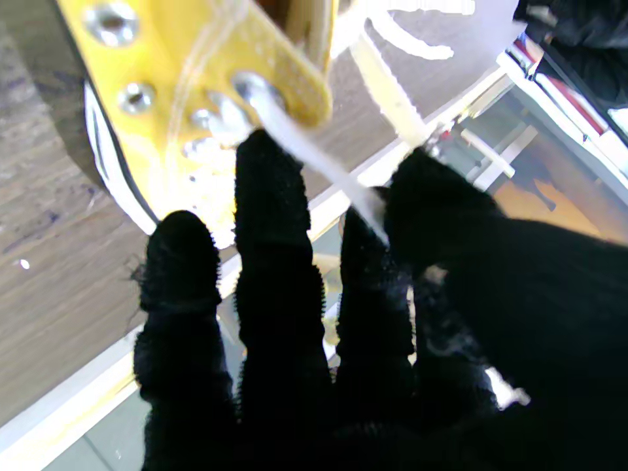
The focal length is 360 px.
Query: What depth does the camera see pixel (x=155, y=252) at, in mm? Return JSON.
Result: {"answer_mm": 99}
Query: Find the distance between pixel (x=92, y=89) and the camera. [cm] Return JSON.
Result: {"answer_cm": 11.6}
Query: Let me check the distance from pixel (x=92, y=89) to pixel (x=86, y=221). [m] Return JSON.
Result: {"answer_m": 0.077}
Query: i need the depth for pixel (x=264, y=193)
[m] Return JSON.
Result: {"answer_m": 0.099}
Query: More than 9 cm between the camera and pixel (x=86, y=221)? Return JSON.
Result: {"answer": true}
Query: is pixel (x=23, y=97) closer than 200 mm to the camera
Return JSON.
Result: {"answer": true}
